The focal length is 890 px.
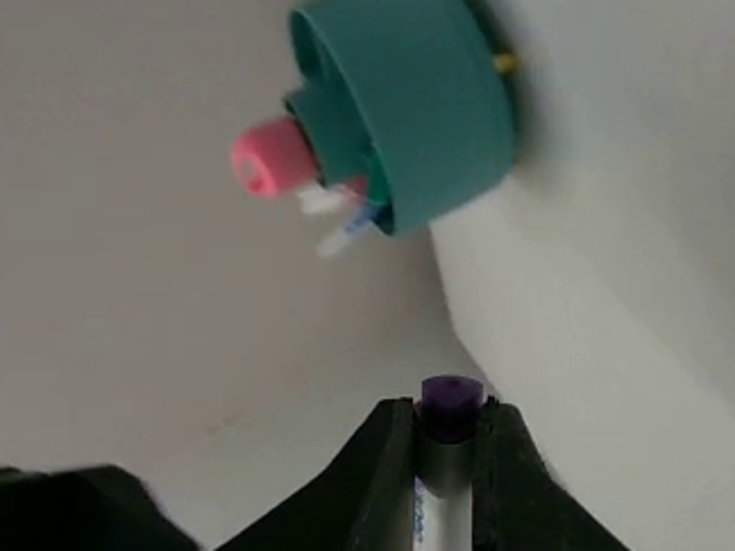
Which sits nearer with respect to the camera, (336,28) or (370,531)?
(370,531)

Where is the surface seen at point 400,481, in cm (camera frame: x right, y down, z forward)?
(0.5, 2.8, 12.0)

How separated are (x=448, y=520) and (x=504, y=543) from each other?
61 millimetres

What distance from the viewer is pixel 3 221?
806 millimetres

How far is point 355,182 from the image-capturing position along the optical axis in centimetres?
54.7

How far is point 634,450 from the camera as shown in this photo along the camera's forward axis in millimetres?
590

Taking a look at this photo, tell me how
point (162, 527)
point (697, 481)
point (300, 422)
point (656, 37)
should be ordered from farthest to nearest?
point (300, 422), point (697, 481), point (656, 37), point (162, 527)

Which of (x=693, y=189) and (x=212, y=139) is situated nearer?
(x=693, y=189)

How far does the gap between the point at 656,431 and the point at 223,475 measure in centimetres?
58.8

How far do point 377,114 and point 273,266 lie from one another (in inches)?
19.35

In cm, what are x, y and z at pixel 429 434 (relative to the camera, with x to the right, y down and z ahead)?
(1.0, 2.5, 13.9)

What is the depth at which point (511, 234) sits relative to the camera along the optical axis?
2.119 feet

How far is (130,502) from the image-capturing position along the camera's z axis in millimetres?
335

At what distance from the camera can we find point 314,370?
106.1 cm

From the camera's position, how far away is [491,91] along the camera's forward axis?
49.5cm

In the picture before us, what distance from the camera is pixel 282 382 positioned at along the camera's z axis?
1.05 metres

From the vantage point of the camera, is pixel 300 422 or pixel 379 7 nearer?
pixel 379 7

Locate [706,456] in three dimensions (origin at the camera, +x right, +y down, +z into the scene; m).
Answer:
(0.193, 0.103, 0.482)

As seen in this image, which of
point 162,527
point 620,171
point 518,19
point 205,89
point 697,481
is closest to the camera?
point 162,527

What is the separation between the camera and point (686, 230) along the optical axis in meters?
0.40

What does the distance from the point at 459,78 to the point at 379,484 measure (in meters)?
0.41

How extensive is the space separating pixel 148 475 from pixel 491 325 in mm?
456

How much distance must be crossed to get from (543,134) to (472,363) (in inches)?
20.57
